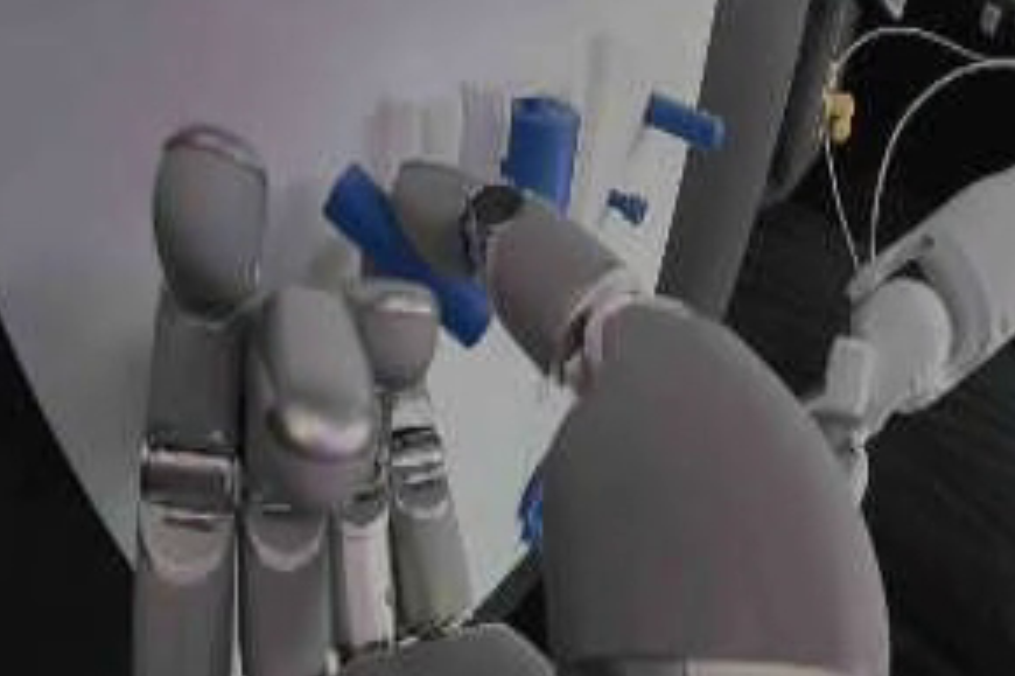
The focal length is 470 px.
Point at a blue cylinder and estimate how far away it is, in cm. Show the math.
Location: (540, 131)
Endpoints: (509, 146), (571, 157)
Span in pixels = sqrt((571 - 509)^2 + (157 - 146)^2) = 63 px
Real span: about 2.1 cm
Distance from the camera = focal length * real span / span in pixels = 470 * 2.1 / 63 = 15.7 cm
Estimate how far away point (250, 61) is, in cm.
9.9
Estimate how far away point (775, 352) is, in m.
1.440
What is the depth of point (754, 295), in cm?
167.1
